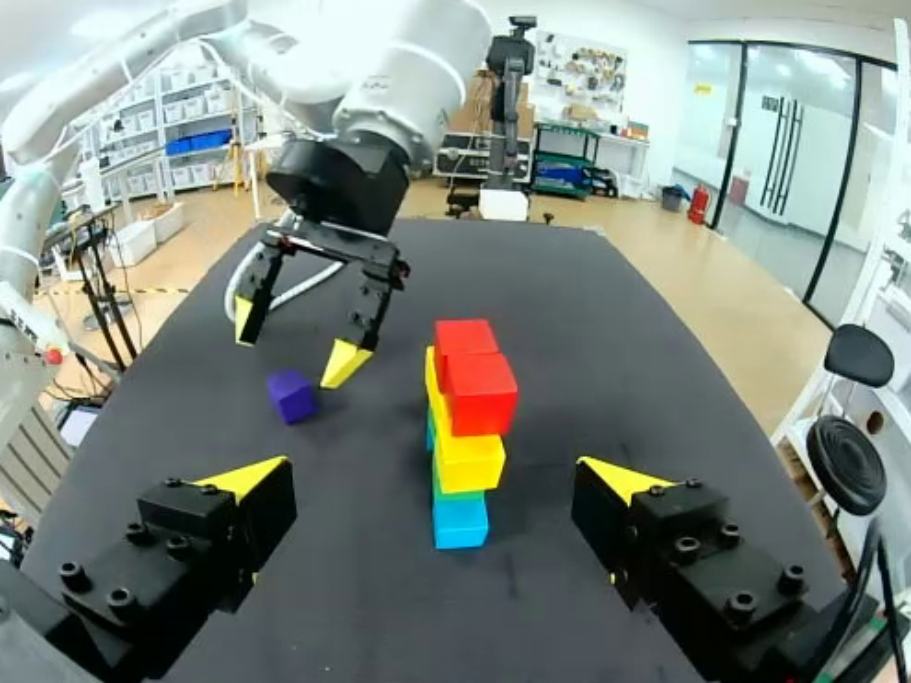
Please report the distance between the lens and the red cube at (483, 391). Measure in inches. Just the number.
7.1
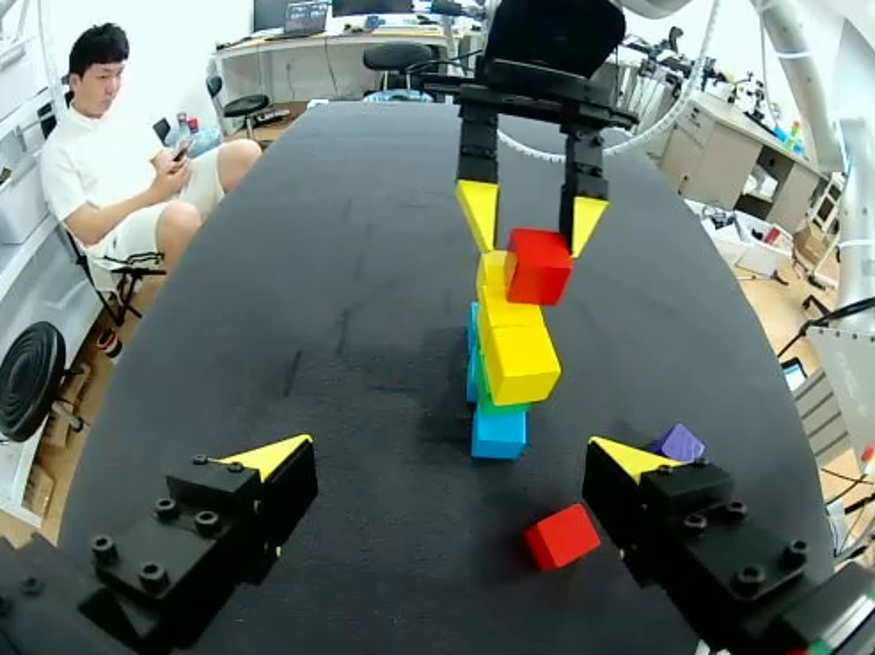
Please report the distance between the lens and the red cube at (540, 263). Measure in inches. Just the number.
7.3
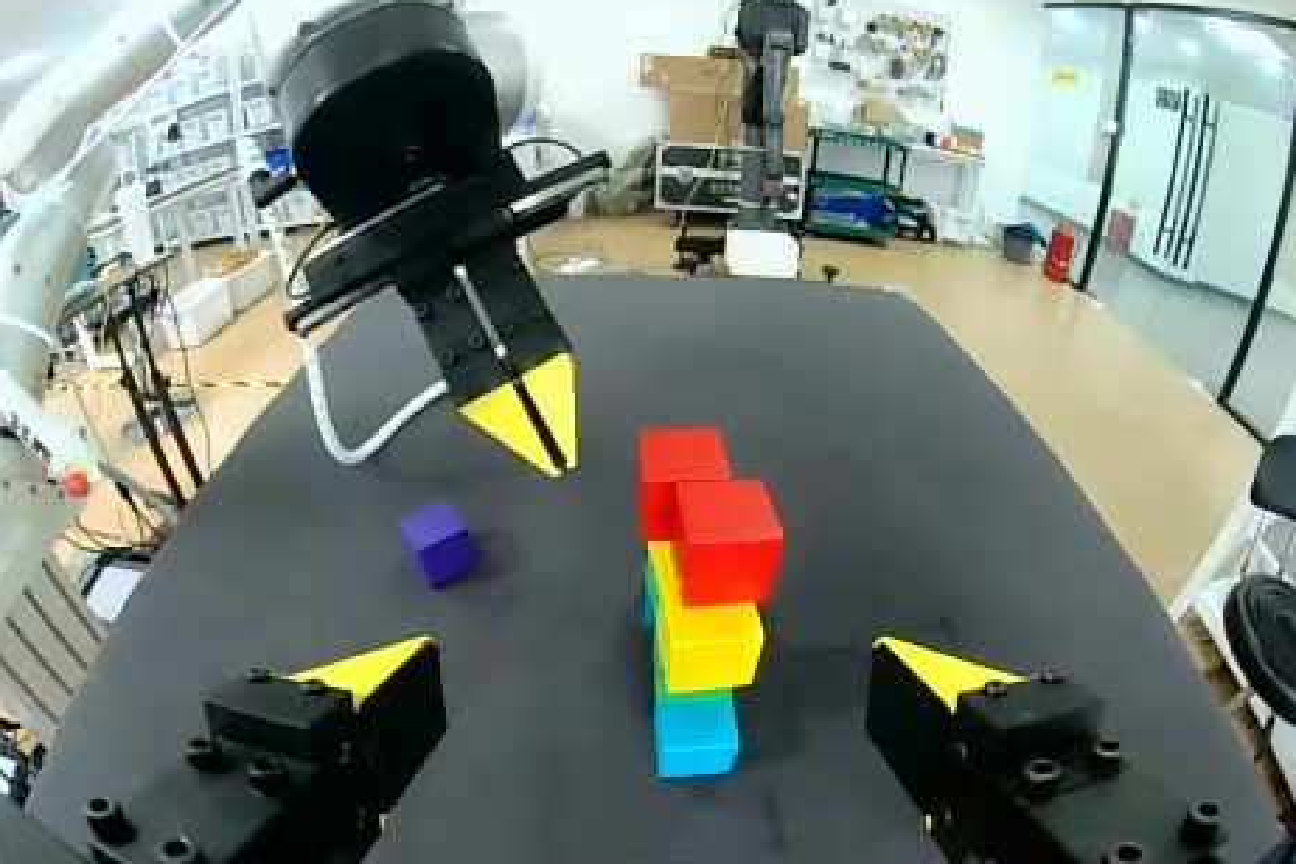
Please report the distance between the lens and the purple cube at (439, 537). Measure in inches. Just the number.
11.4
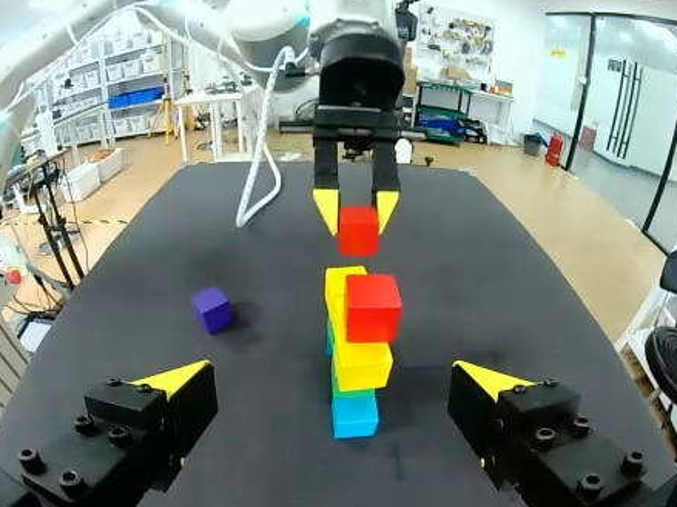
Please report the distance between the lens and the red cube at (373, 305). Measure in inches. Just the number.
7.0
